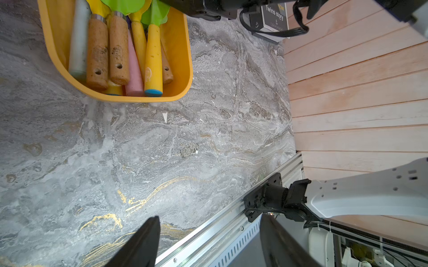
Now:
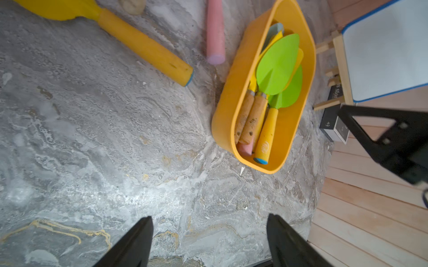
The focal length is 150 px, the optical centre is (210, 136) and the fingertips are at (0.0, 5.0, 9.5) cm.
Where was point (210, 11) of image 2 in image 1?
out of view
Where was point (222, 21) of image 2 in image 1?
out of view
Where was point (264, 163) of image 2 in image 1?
[159, 93]
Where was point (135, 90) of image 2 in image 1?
out of view
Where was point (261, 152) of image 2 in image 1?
[146, 82]
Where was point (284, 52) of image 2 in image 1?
out of view
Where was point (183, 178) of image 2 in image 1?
[77, 156]
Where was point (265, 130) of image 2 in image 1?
[148, 55]
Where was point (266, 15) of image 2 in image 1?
out of view
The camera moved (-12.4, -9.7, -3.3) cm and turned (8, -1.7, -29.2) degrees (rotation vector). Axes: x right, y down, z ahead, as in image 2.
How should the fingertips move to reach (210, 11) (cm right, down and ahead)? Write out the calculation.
Match in image 1: out of view, so can't triangulate
Depth by eye ≈ 20.1 cm
Right of the camera ≈ 0.1 cm
Down from the camera ≈ -15.7 cm
Offset = (right, down, depth) − fingertips = (0.1, -15.7, 20.1) − (0.0, 5.0, 9.5) = (0.1, -20.7, 10.6) cm
Would closing now pinch that exact spot? no
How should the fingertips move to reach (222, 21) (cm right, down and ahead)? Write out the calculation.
Match in image 1: out of view, so can't triangulate
Depth by eye ≈ 20.2 cm
Right of the camera ≈ 1.7 cm
Down from the camera ≈ -14.5 cm
Offset = (right, down, depth) − fingertips = (1.7, -14.5, 20.2) − (0.0, 5.0, 9.5) = (1.7, -19.5, 10.7) cm
Would closing now pinch that exact spot? no
